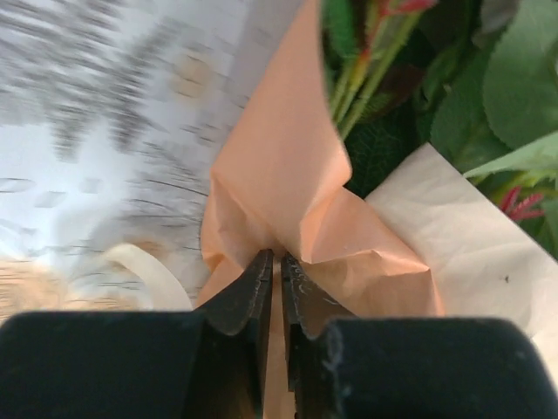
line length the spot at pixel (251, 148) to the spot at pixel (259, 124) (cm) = 1
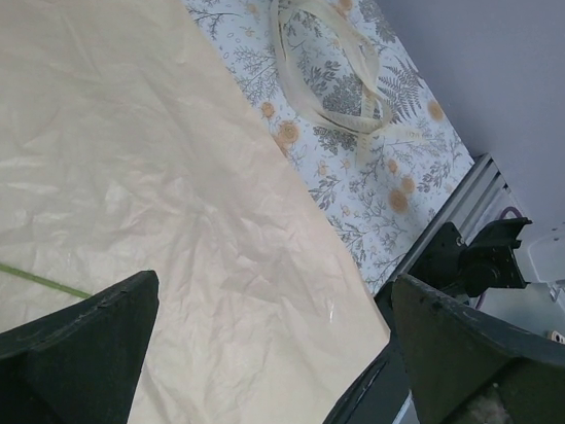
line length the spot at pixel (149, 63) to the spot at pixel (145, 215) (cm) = 17
